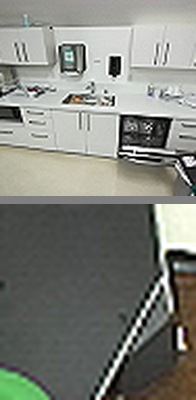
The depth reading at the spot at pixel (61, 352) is 41 centimetres.
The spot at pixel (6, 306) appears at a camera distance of 43 centimetres.
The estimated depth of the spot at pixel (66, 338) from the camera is 42 centimetres.
